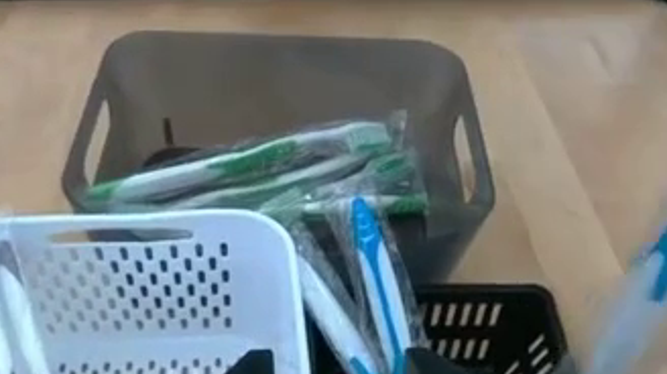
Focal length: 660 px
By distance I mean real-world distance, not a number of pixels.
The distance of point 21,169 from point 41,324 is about 136 millimetres.
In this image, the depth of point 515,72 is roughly 509 millimetres.
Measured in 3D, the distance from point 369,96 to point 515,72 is 158 millimetres.
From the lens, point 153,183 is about 314 millimetres away.
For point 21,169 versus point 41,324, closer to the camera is point 41,324.
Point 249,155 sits 351 millimetres from the camera.
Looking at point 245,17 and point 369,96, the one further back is point 245,17.
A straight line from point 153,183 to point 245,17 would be 255 millimetres long.
